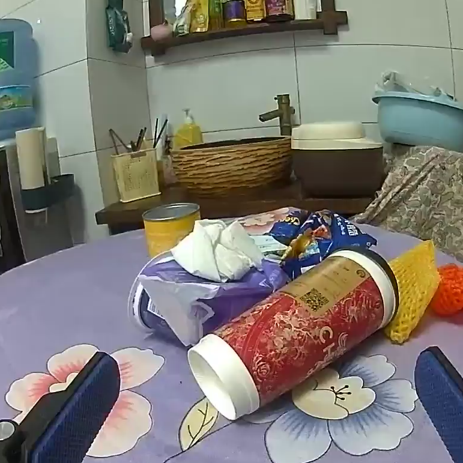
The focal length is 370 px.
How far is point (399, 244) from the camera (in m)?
0.521
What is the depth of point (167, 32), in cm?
115.8
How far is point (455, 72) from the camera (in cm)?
114.2
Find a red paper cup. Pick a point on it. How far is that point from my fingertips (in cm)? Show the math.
Where the fingertips would meet: pixel (267, 344), depth ≈ 13.1 cm
Red paper cup: pixel (254, 358), depth ≈ 23.9 cm
Ahead = object depth − fingertip depth = 23.9 − 13.1 = 10.8 cm
Right of the fingertips ≈ -0.9 cm
Down from the fingertips ≈ 3.9 cm
Distance = √(ahead² + right² + down²) = √(10.8² + (-0.9)² + 3.9²) = 11.5 cm
